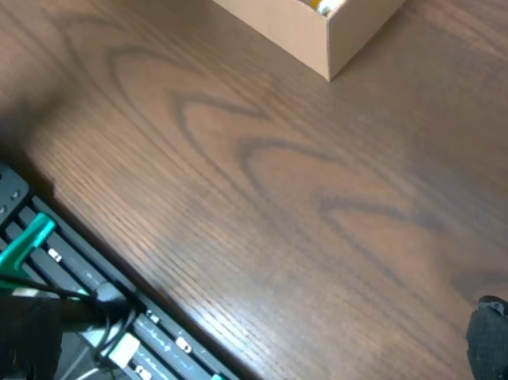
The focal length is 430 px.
### How far are the fingers' ends from the box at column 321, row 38?
roughly 33.6cm

